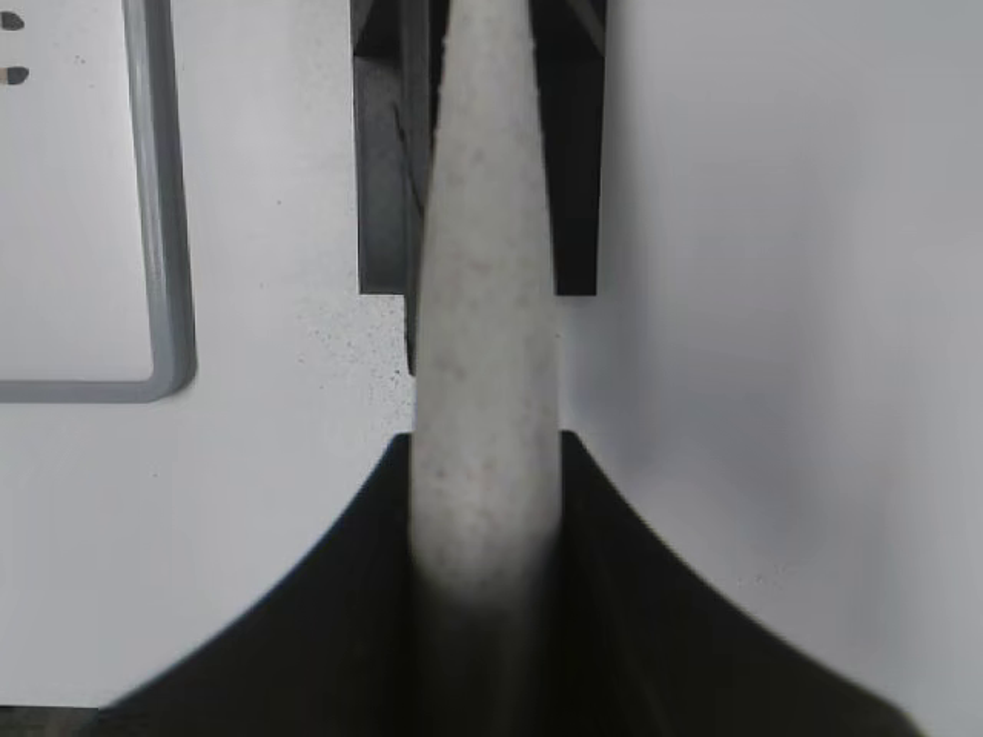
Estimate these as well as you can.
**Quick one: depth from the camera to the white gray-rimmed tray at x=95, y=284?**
24.4 cm

